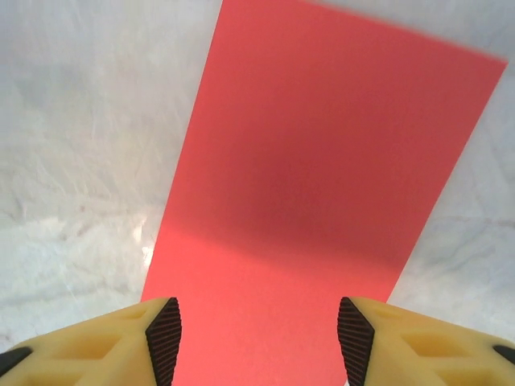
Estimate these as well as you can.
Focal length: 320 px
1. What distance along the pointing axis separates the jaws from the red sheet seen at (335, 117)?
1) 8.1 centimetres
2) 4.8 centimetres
2)
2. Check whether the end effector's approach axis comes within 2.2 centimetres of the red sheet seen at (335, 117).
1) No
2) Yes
1)
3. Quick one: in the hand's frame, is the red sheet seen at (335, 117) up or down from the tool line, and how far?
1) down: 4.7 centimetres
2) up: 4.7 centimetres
2)
